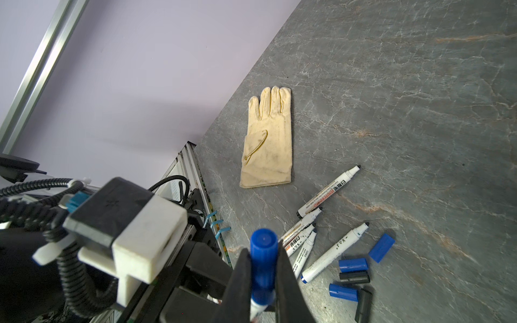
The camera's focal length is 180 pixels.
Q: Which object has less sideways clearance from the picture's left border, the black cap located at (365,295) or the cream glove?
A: the cream glove
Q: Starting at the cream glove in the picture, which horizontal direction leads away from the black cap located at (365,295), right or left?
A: left
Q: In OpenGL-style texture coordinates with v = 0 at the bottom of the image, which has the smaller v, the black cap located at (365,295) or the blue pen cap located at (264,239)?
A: the black cap
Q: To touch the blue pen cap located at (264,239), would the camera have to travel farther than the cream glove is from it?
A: no
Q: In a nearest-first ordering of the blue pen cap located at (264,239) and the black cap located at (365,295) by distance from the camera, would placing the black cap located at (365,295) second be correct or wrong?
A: correct
